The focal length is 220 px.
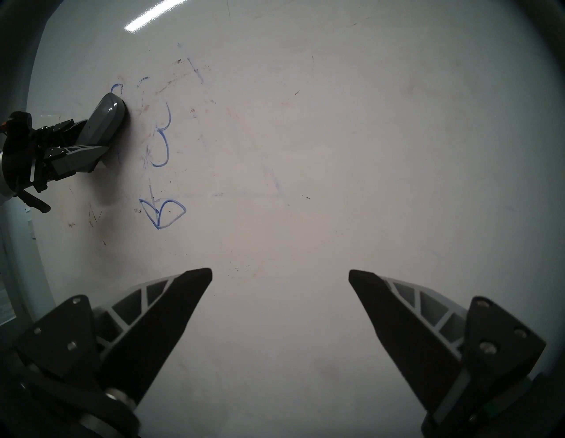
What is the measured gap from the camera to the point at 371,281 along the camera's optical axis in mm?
91

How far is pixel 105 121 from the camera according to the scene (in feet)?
0.83

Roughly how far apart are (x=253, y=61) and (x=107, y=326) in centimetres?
25.3

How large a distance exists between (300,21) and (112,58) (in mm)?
299

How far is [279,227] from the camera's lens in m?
0.24

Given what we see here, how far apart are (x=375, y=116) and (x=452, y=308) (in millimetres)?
178

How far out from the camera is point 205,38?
223mm

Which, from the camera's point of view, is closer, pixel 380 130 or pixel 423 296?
pixel 423 296

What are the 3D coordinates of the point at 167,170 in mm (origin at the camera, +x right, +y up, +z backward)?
(-145, 57, -269)

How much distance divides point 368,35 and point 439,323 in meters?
0.24

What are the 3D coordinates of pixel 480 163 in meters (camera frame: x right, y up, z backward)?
(0.184, 0.047, -0.167)

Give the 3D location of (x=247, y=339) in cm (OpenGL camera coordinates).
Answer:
(-4.3, -17.1, -27.9)

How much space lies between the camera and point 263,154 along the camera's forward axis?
0.748 ft

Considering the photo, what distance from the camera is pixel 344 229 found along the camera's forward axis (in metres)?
0.22

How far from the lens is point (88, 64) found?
28.8cm

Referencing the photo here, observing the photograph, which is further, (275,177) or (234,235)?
(234,235)

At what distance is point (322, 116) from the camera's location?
0.669 ft

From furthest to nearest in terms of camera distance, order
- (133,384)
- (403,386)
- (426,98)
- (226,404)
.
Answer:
(226,404)
(403,386)
(426,98)
(133,384)

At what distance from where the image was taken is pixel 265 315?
0.26 m

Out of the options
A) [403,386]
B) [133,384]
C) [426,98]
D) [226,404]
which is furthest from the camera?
[226,404]

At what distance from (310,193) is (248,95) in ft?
0.41

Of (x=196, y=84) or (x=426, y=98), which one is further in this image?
(x=196, y=84)

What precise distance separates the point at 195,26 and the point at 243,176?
7.77 inches
